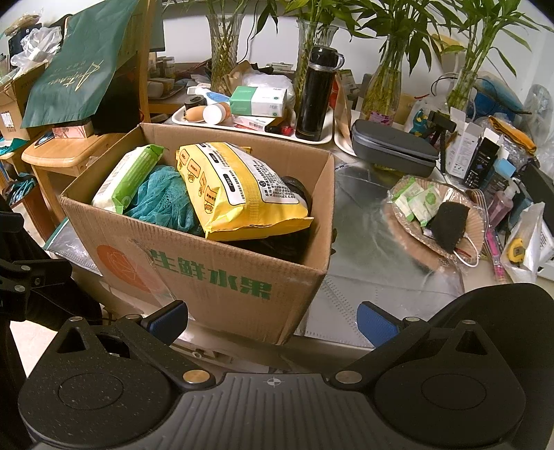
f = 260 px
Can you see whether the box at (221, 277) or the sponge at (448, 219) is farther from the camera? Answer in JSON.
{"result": "sponge"}

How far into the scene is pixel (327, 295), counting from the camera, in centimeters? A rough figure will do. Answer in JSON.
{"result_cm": 35}

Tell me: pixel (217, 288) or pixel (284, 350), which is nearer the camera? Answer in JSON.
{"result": "pixel (217, 288)"}

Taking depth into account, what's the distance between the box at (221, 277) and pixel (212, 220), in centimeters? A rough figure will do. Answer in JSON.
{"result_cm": 5}

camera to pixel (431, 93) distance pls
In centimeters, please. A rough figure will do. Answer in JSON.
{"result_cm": 87}

